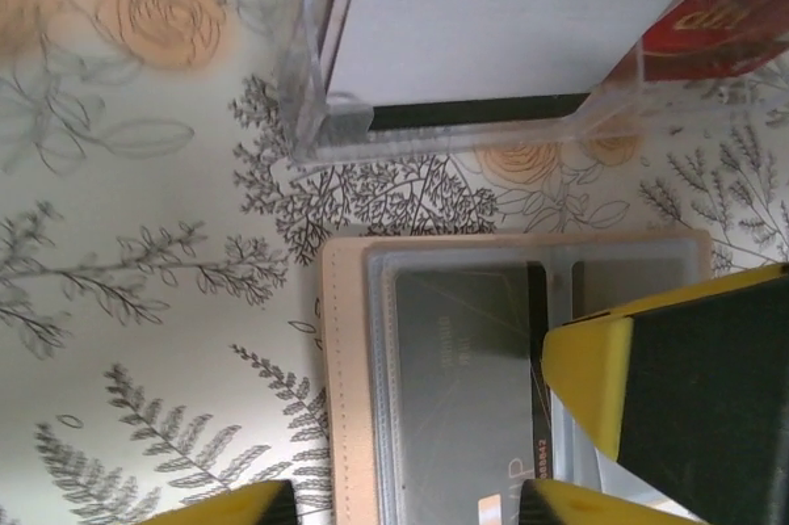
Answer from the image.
The vertical direction in the image that takes the gripper away from the card holder at (424, 505) is up.
The sideways direction that takes the gripper away from the black card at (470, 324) is left.
the location of the card holder at (424, 505) relative to the black card at (470, 324), in camera left/right, up/down, forward/back: 1.4cm to the left, 5.2cm down and 0.4cm back
